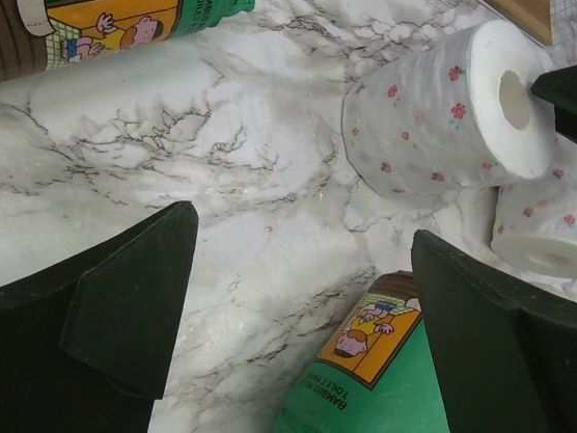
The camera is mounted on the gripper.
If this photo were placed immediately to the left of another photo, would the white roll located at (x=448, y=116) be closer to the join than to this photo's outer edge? yes
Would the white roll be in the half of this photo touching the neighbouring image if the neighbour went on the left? no
